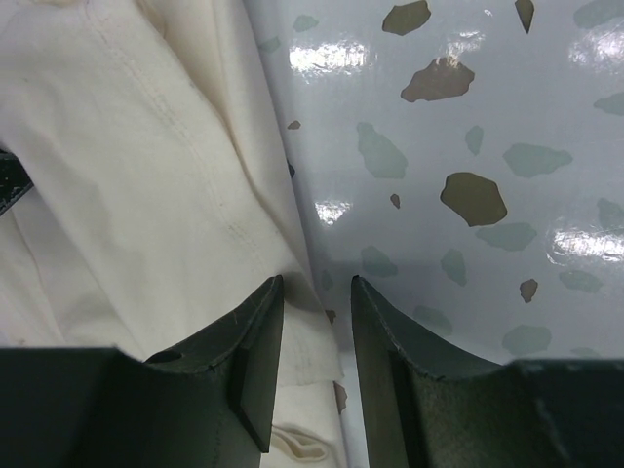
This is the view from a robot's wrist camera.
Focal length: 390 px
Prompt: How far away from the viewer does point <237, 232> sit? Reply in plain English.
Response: Looking through the camera, point <237, 232> is about 0.146 m away.

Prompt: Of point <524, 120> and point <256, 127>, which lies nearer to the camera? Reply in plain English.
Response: Between point <524, 120> and point <256, 127>, the one that comes first in depth is point <524, 120>.

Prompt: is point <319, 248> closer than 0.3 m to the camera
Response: Yes

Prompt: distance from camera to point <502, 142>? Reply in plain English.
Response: The distance from the camera to point <502, 142> is 0.114 m.

